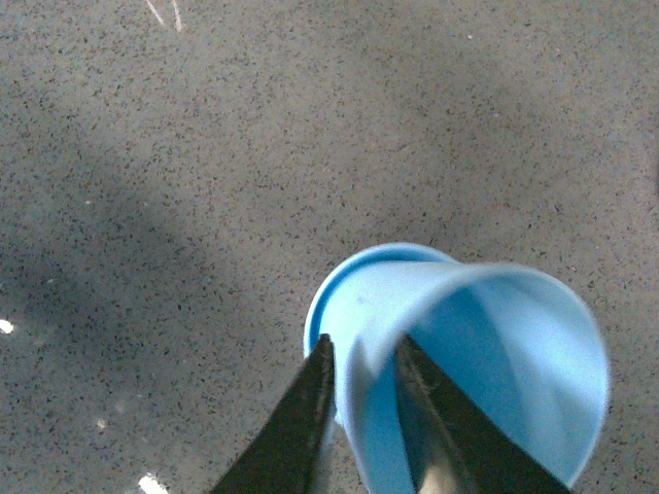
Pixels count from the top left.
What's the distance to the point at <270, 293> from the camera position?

About 0.233 metres from the camera.

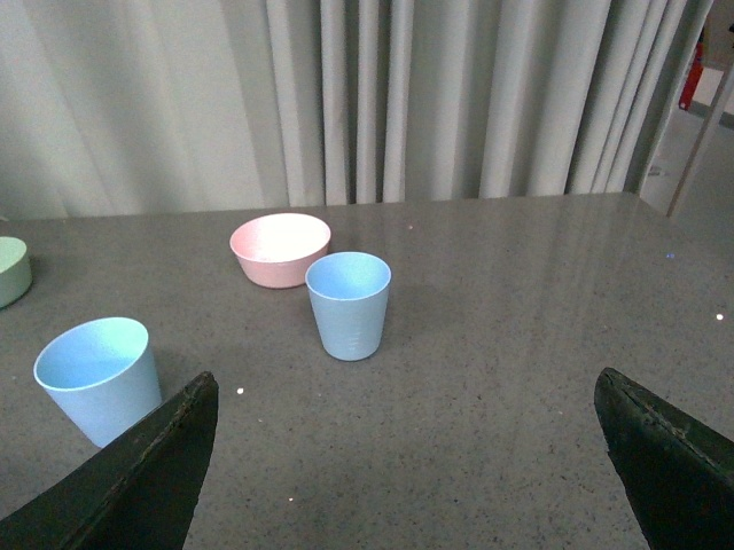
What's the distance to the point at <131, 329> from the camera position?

About 0.358 metres from the camera.

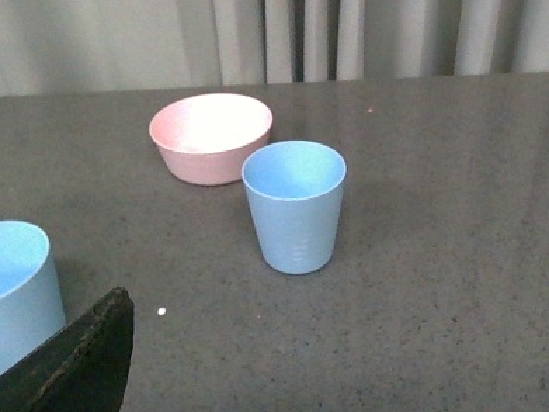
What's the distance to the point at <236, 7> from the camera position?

About 0.651 metres from the camera.

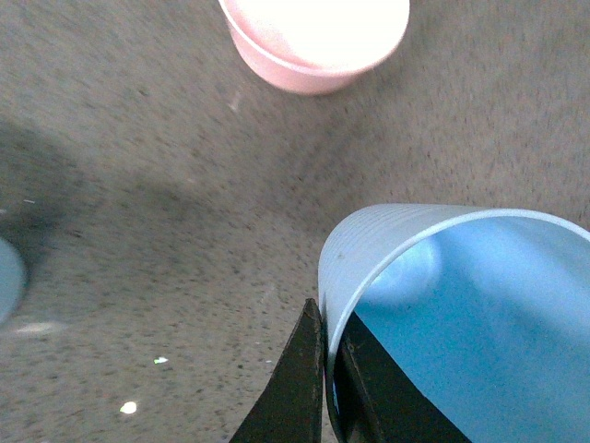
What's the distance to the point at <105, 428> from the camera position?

About 0.193 metres from the camera.

